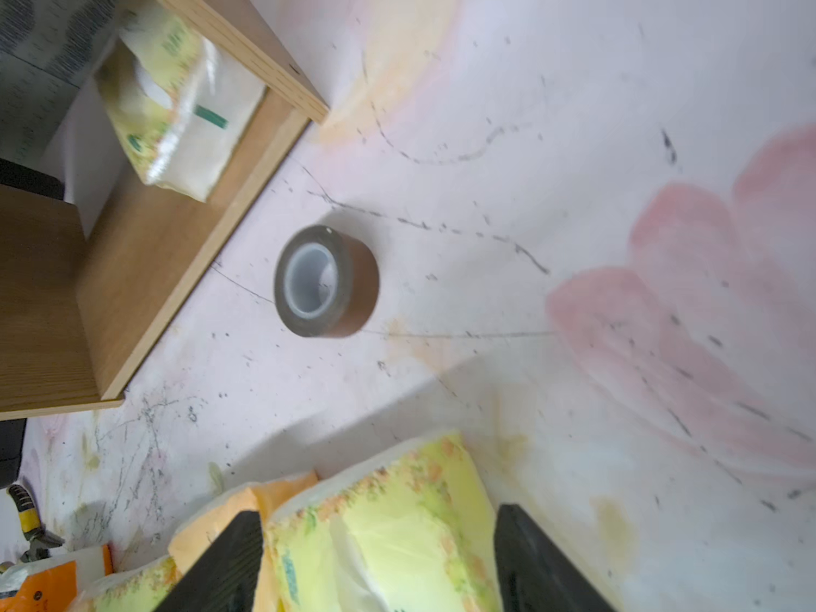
The cream-and-orange plastic-wrapped tissue pack located at (378,545) lies at roughly fourteen centimetres from the camera.
The real-world distance between the cream-and-orange plastic-wrapped tissue pack located at (378,545) and the brown tape roll located at (327,275) is approximately twelve centimetres.
The width of the brown tape roll is six centimetres.
Along the camera's viewing axis, the brown tape roll is nineteen centimetres out.
